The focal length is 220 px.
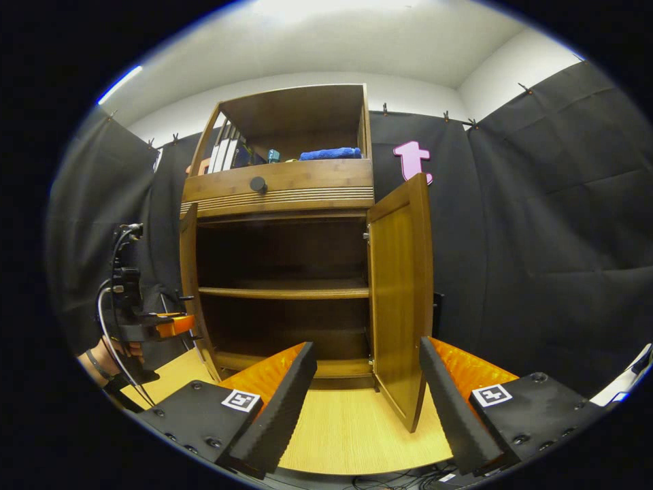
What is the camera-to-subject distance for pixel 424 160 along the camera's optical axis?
35.28 inches

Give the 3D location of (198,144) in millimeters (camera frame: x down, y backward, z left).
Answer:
(-385, -582, 457)

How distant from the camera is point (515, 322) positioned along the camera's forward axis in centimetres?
59.9

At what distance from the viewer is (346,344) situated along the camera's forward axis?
70.6cm

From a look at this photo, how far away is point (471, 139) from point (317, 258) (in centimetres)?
113.9

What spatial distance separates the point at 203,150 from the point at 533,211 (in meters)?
1.29

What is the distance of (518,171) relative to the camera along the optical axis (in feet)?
2.11

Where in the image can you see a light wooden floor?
(354, 429)

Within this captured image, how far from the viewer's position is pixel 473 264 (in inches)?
32.19

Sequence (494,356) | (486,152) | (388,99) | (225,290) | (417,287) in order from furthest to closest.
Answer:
(388,99)
(486,152)
(494,356)
(225,290)
(417,287)

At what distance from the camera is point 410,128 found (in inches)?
36.71

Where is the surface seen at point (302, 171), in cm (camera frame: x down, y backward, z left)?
(-20.7, -51.6, 6.5)

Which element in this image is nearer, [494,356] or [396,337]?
[396,337]

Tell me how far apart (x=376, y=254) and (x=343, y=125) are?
726mm

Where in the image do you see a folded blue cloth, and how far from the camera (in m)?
(330, 154), 0.545 m

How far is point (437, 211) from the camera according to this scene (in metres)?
0.87

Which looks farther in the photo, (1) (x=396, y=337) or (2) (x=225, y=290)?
(2) (x=225, y=290)

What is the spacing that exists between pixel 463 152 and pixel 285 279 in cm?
109.6

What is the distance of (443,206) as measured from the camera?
865 mm
